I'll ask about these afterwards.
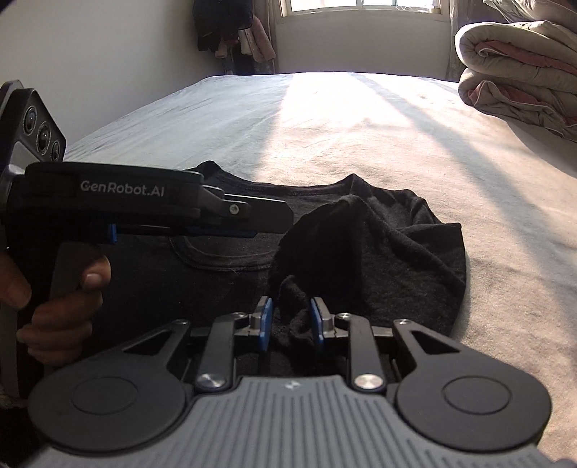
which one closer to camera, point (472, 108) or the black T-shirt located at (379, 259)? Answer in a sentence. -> The closer one is the black T-shirt located at (379, 259).
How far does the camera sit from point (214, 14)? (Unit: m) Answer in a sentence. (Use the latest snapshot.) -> Its depth is about 1.578 m.
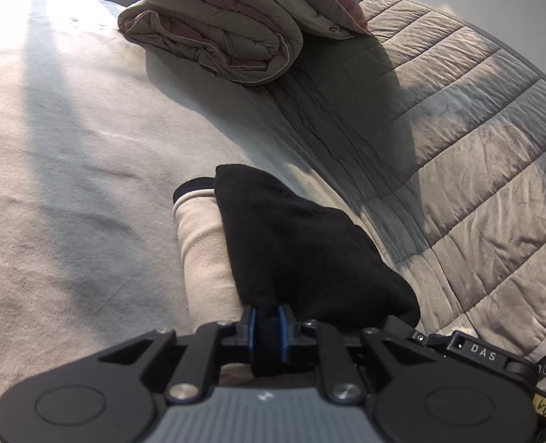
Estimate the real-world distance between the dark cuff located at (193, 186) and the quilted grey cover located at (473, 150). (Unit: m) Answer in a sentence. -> It's about 0.536 m.
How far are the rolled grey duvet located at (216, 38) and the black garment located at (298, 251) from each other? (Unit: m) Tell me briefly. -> About 0.692 m.
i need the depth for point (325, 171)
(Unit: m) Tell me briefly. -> About 0.547 m from the camera.
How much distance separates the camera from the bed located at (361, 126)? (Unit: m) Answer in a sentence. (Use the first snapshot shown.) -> That's 0.407 m.
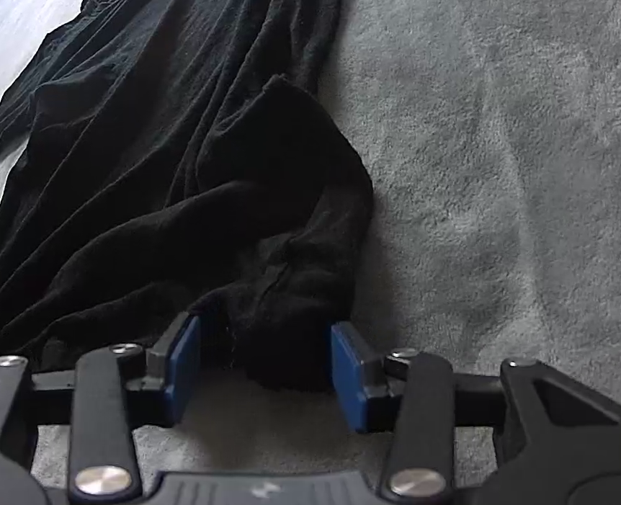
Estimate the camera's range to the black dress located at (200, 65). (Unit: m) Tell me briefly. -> Roughly 0.294 m.
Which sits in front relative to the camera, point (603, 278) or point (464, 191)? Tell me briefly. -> Point (603, 278), I think.
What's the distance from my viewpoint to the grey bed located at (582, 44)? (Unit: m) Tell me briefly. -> Approximately 0.165 m.
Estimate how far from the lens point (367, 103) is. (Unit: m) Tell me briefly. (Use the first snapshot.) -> Maybe 0.543 m.
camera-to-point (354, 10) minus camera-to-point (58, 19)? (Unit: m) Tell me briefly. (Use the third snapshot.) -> Just about -0.364 m.
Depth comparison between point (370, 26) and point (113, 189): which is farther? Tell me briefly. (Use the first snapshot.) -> Looks like point (370, 26).
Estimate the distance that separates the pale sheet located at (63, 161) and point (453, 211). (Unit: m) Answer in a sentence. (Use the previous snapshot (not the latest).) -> They're about 0.578 m apart.
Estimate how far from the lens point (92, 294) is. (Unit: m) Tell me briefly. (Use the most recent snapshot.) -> 0.215 m, roughly.
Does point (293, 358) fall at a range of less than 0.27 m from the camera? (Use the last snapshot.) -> yes
